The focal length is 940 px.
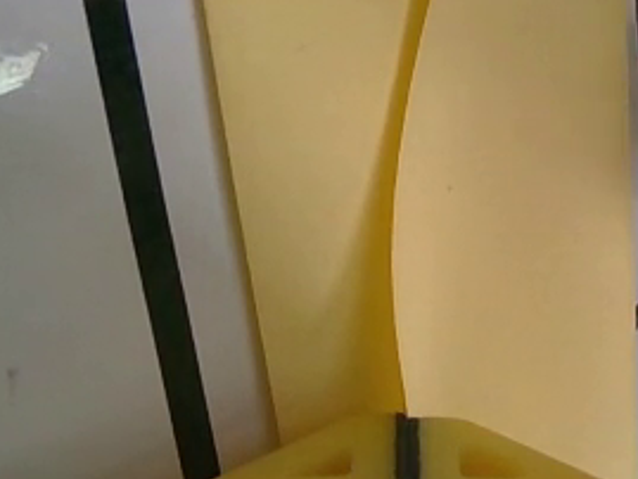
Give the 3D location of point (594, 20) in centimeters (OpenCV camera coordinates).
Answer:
(4.1, -3.2, 13.4)

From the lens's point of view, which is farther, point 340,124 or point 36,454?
point 340,124

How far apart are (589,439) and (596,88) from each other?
53mm

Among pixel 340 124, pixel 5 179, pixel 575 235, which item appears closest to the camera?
pixel 5 179

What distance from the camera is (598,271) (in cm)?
14.1

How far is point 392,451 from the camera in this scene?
84 mm

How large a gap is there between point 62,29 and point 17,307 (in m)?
0.021

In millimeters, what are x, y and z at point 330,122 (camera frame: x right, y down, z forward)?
(1, -12, 96)

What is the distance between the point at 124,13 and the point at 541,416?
8.5 cm

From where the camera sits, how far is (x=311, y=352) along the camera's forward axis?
0.097m

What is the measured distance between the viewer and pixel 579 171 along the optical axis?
13.4cm

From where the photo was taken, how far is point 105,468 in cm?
8.1

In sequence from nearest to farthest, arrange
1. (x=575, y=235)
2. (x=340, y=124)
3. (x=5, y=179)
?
(x=5, y=179) → (x=340, y=124) → (x=575, y=235)

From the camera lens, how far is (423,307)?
0.109 m

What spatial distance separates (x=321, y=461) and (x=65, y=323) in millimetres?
25

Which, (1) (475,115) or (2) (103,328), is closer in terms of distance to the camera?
(2) (103,328)

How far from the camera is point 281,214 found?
9.2cm

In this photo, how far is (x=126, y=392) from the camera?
3.21 inches

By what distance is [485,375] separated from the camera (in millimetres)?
120

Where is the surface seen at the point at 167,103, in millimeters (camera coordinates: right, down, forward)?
(-13, -12, 81)

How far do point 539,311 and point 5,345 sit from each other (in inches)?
3.03

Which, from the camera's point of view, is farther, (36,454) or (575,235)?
(575,235)

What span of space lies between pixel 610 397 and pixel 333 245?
2.79 inches
